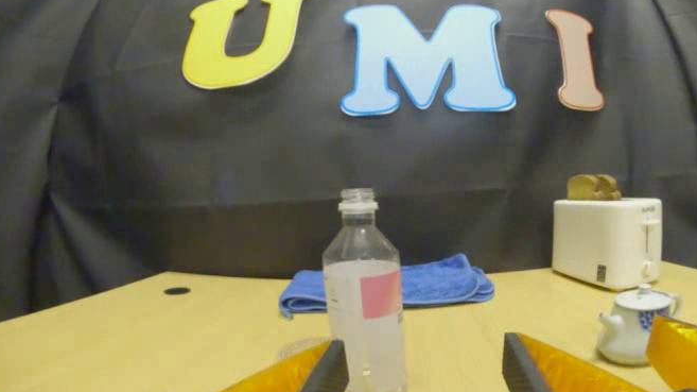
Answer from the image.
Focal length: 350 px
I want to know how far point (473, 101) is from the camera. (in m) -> 0.656
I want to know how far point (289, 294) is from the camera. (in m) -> 0.507
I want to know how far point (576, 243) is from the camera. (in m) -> 0.502
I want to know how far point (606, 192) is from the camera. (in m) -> 0.462
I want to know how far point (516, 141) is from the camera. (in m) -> 0.643
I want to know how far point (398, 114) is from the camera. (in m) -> 0.677
